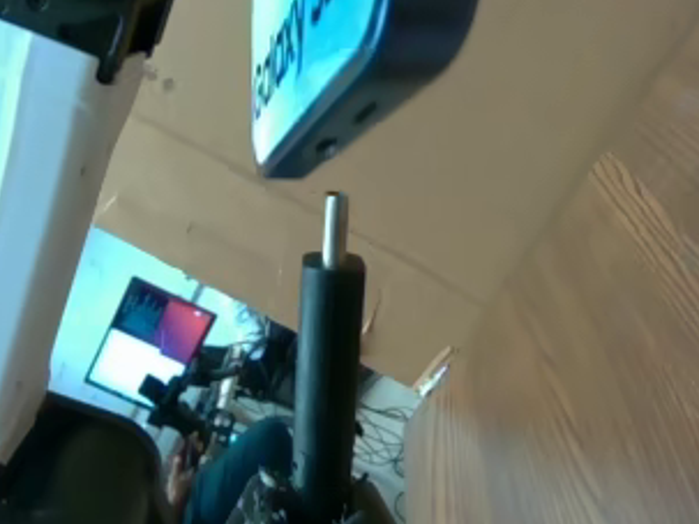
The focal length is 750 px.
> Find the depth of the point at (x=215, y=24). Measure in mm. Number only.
772
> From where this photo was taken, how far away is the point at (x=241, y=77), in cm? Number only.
79.6
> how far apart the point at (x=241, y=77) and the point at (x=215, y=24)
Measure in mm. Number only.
61
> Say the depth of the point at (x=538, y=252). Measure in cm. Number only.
81.9
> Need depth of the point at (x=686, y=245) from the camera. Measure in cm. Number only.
57.4
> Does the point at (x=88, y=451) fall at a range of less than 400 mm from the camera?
Yes.
